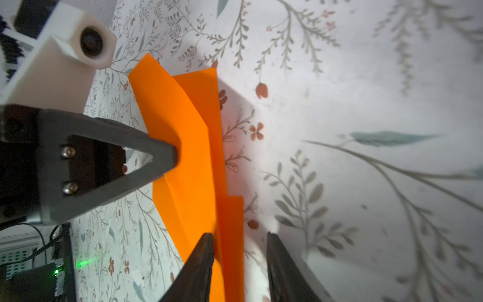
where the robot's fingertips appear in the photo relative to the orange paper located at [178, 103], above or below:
below
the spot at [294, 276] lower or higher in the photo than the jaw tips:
lower
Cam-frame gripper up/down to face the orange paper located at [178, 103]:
up
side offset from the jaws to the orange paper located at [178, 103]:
left: 4.3 cm
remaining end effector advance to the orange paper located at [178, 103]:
6.2 cm
